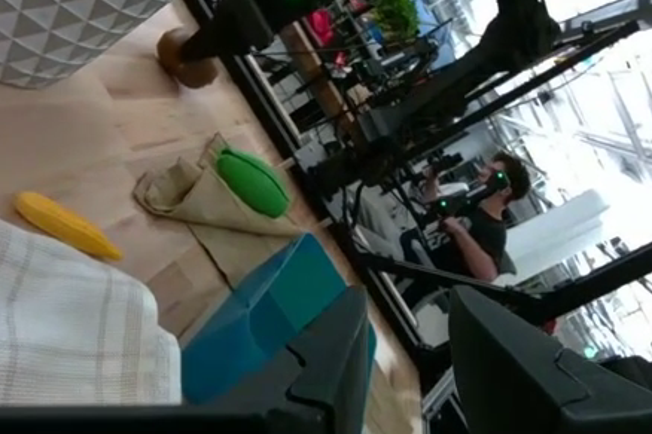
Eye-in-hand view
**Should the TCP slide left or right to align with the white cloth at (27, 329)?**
Left

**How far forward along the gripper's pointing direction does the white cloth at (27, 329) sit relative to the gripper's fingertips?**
77 millimetres

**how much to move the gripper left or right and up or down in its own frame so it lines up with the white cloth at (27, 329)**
Left by 155 millimetres, down by 53 millimetres

